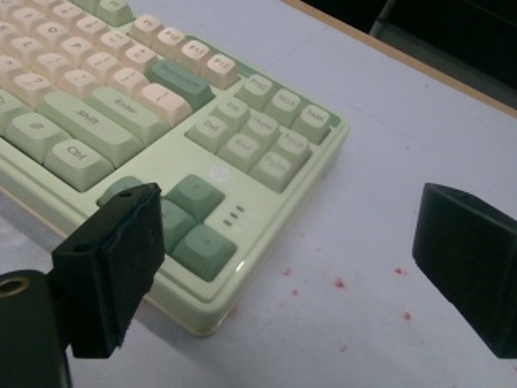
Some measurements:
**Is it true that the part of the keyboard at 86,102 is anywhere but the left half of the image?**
No

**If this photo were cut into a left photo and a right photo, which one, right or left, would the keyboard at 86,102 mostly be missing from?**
Right

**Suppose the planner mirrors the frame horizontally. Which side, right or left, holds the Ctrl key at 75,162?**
Right

